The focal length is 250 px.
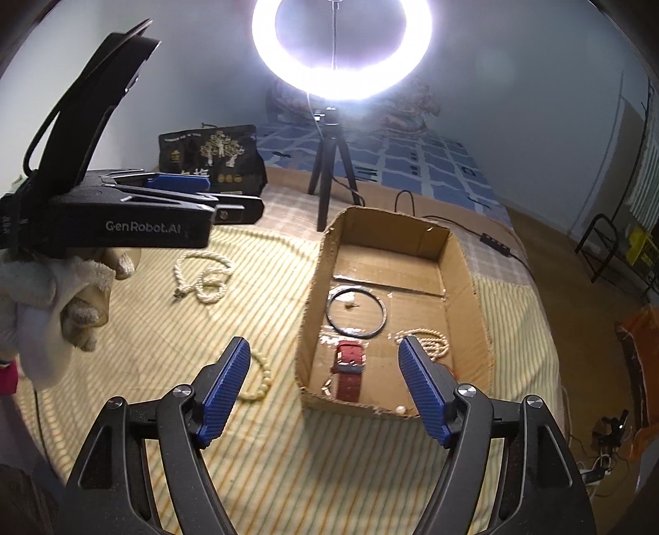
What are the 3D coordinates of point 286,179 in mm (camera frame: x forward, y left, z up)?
(542, 87, 213)

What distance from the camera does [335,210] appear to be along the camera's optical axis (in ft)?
1.524

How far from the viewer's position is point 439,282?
33.2 centimetres

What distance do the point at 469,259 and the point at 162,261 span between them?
506mm

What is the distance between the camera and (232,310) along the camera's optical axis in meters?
0.286

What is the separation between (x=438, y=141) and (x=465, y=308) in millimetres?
1214

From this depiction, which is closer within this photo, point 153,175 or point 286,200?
point 153,175

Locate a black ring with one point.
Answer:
(356, 312)

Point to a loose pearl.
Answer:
(399, 409)

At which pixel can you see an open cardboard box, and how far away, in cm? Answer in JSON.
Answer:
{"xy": [465, 271], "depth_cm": 27.5}

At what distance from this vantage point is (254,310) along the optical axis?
0.287 m

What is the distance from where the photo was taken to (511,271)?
1.226 feet

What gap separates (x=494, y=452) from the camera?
170mm

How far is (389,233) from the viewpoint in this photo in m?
0.360

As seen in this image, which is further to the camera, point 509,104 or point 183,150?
point 509,104

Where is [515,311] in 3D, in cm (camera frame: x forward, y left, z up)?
(29.9, -28.5, -5.6)

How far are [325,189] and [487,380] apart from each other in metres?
0.351

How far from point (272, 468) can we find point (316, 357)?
0.120 m

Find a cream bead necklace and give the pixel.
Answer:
(433,341)

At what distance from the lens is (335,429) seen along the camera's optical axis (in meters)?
0.200

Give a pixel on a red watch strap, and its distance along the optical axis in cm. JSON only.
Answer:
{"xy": [349, 370], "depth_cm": 17.9}

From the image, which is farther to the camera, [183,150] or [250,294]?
[183,150]
